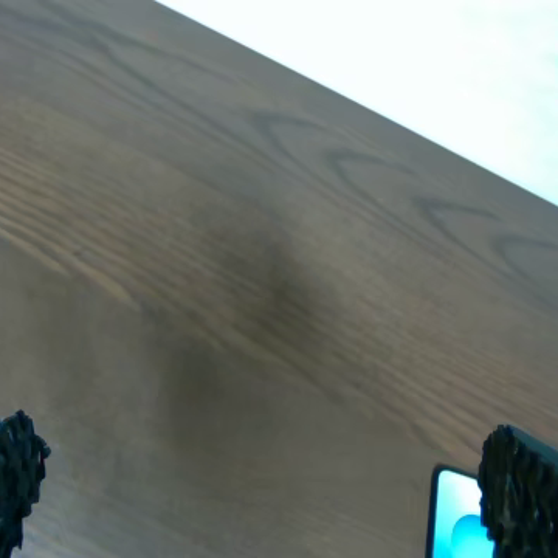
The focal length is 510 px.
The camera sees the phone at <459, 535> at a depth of 38.1 centimetres.
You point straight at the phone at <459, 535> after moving 15.3 centimetres to the right and 27.1 centimetres down.
